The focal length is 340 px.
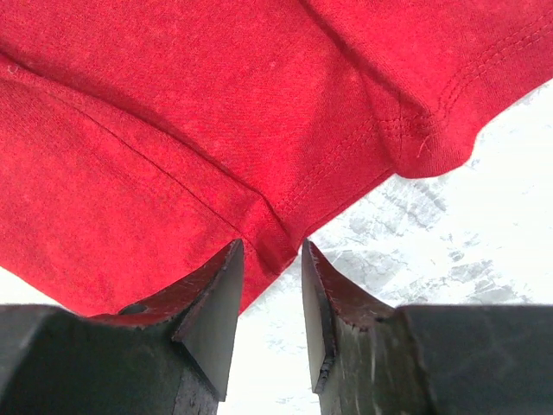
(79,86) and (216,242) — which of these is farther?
(216,242)

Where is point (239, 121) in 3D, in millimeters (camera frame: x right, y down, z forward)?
(-19, -36, 147)

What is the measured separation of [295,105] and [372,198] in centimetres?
5.9

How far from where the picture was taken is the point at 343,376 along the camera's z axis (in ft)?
0.191

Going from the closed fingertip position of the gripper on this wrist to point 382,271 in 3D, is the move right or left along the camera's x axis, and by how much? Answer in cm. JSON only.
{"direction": "right", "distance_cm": 5.9}

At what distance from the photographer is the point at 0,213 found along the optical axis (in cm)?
16.0

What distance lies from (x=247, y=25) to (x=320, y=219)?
0.091m

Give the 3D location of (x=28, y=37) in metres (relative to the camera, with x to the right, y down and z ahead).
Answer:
(-0.099, -0.065, 0.130)

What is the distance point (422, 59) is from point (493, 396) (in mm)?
127

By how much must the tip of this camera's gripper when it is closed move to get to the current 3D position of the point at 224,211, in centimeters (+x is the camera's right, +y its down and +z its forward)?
(-2.3, -1.6, 1.3)

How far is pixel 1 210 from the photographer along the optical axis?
0.521ft

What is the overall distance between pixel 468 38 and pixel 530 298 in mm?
155

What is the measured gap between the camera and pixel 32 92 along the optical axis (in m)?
0.138

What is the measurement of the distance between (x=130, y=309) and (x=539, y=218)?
0.642 ft

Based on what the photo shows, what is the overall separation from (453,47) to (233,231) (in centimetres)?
12.2

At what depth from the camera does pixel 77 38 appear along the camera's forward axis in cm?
13.1

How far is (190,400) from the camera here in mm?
76

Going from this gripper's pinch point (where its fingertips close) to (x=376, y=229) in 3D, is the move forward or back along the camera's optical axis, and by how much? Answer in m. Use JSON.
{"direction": "forward", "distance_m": 0.025}

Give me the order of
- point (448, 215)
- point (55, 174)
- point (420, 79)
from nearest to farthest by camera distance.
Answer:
point (420, 79)
point (55, 174)
point (448, 215)

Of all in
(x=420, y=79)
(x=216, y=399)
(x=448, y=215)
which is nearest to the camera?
(x=216, y=399)

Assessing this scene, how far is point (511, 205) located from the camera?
0.171m

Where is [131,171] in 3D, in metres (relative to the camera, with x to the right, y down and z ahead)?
(-0.068, -0.015, 0.152)

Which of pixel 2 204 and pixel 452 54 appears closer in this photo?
pixel 452 54

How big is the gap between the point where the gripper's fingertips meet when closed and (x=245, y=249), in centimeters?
2.4

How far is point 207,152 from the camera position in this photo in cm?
15.2

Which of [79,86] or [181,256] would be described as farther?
[181,256]

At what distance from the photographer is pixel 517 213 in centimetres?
17.3
